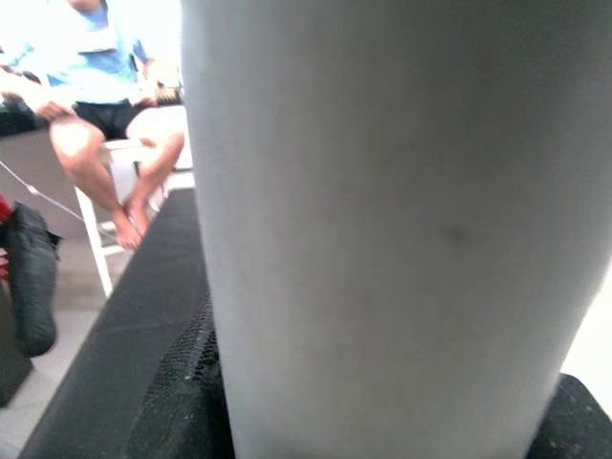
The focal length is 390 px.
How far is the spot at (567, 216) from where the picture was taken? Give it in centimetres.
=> 5.1
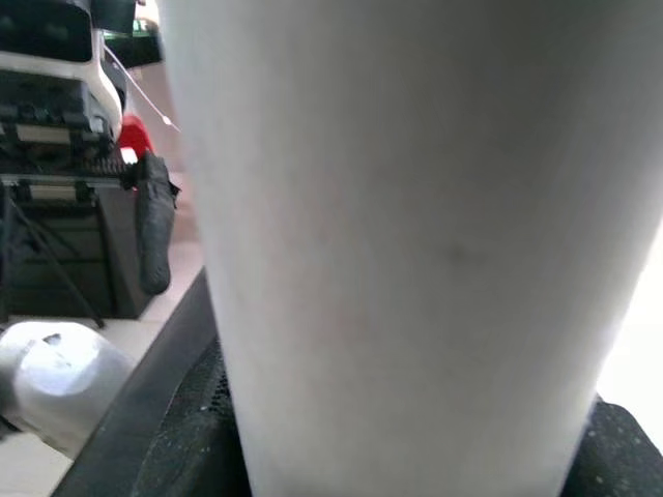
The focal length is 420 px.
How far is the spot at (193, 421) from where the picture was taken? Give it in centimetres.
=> 6.2
